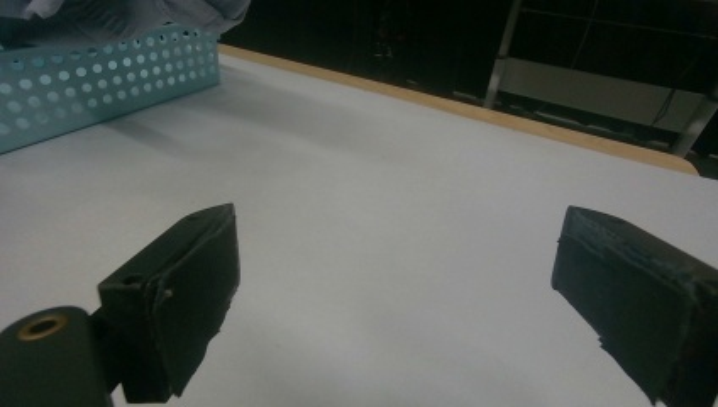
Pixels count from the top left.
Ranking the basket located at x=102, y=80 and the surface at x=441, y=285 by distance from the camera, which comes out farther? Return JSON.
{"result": "basket located at x=102, y=80"}
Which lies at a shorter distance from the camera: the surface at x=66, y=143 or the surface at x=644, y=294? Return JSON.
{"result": "surface at x=644, y=294"}
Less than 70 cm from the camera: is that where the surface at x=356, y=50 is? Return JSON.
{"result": false}
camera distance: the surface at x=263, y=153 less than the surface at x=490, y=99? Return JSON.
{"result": true}
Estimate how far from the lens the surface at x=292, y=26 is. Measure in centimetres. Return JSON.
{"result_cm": 181.2}
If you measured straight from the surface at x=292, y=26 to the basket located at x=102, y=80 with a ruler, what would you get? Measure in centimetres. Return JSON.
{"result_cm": 163.2}
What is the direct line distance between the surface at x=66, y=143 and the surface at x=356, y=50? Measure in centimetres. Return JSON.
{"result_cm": 156.4}
